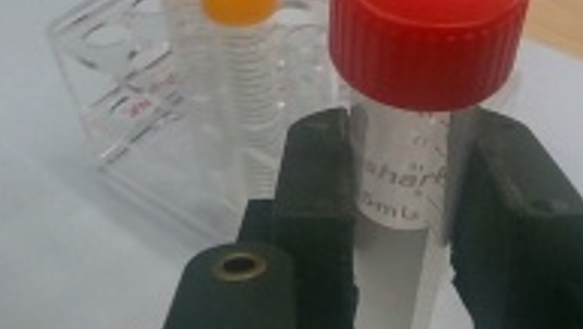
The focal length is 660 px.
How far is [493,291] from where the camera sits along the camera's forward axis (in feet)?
0.255

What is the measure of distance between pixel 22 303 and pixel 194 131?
0.312 feet

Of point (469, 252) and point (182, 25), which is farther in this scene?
point (182, 25)

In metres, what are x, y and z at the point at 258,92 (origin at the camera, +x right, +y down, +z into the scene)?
(-0.010, -0.022, 0.203)

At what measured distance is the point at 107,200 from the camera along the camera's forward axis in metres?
0.288

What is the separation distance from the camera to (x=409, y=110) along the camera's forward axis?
0.068 m

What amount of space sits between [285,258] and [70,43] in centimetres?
20.1

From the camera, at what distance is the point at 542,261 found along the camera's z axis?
0.234 feet

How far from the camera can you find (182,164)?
11.66 inches

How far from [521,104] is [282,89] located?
5.80 inches

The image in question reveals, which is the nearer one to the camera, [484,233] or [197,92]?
[484,233]

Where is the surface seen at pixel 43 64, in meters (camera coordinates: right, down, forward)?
(-0.127, -0.052, 0.354)

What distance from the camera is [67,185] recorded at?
0.968ft

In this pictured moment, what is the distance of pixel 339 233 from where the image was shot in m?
0.071

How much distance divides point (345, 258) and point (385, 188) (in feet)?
0.040

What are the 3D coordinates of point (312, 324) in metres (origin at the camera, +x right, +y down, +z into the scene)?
(0.003, 0.018, 0.074)

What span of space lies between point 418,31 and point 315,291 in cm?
3.0

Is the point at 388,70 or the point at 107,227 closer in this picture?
the point at 388,70

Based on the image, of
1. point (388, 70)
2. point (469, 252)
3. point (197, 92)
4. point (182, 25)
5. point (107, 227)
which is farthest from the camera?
point (107, 227)

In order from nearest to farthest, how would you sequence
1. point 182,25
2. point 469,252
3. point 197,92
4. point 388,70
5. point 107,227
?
point 388,70, point 469,252, point 182,25, point 197,92, point 107,227

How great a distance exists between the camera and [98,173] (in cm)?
30.0

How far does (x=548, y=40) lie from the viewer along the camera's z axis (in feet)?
1.248

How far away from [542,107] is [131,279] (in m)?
0.204
